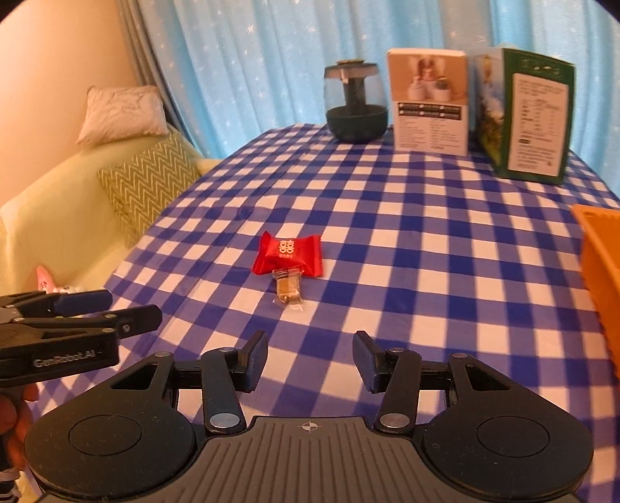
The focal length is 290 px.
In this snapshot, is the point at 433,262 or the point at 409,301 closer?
the point at 409,301

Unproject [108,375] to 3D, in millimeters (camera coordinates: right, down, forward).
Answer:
(-201, 107, 226)

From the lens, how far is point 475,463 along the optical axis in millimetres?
39

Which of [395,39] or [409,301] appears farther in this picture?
[395,39]

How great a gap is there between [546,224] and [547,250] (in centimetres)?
5.2

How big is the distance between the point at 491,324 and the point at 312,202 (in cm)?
25.8

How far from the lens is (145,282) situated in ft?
1.049

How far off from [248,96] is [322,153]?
0.667 m

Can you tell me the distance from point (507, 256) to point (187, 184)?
1.145m

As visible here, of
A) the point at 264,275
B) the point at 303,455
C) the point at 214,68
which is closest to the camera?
the point at 303,455

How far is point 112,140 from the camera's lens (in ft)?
3.117

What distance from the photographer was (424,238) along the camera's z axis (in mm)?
286

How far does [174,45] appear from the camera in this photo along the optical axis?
0.888 meters

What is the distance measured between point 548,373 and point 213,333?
285mm

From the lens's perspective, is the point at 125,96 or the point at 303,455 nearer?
the point at 303,455

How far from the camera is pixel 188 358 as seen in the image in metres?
0.231

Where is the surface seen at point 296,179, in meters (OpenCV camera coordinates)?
(-0.020, -0.136, 0.432)

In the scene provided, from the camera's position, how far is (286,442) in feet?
0.167

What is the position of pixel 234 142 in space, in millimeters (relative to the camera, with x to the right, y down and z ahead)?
(-327, -551, 1161)

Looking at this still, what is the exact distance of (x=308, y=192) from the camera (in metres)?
0.392

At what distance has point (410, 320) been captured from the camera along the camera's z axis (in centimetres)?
22.0

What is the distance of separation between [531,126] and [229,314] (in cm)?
45.2

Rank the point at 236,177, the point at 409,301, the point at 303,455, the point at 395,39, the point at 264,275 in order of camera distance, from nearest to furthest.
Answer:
the point at 303,455 → the point at 409,301 → the point at 264,275 → the point at 236,177 → the point at 395,39
